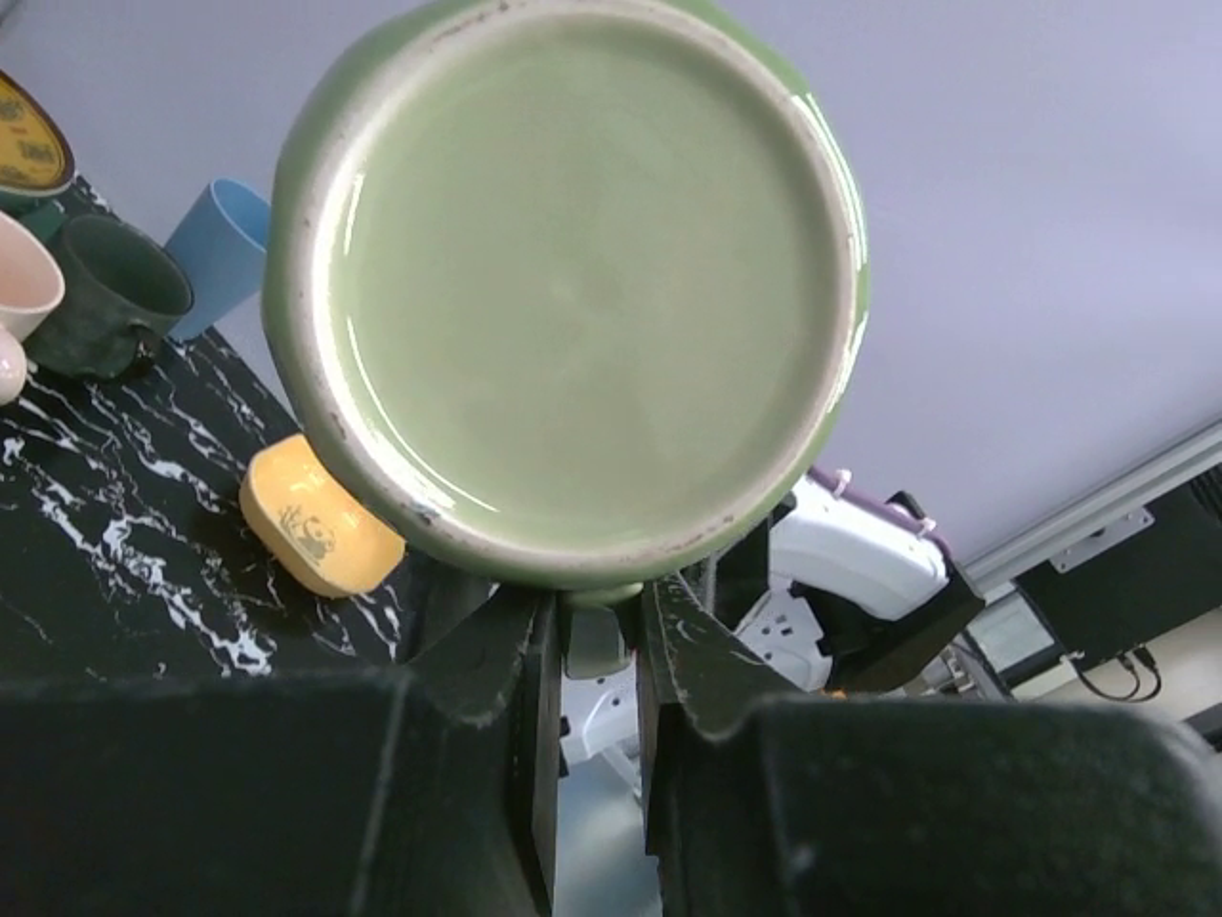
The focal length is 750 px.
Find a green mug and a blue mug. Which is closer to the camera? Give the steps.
Green mug: pixel (128, 295), depth ≈ 53.2 cm
Blue mug: pixel (218, 243), depth ≈ 58.8 cm
Compare the depths: 53.2 < 58.8
Answer: green mug
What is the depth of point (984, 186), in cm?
66.5
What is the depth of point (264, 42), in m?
0.688
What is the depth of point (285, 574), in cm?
59.0
